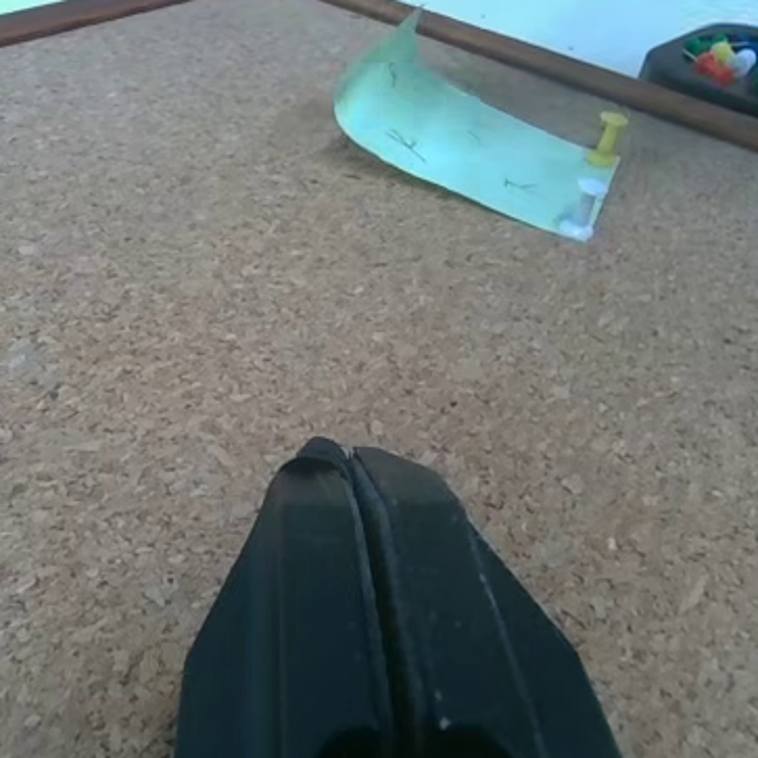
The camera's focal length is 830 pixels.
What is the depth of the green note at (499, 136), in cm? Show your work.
Real span ≈ 7.0 cm
Edges: (357, 63), (606, 191)
Apparent span = √((606 - 357)² + (191 - 63)²) = 280 px
Depth = focal length · real span / apparent span = 830 · 7.0 / 280 = 20.8 cm
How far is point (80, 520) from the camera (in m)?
0.112
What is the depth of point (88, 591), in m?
0.104
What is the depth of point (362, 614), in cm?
6.7
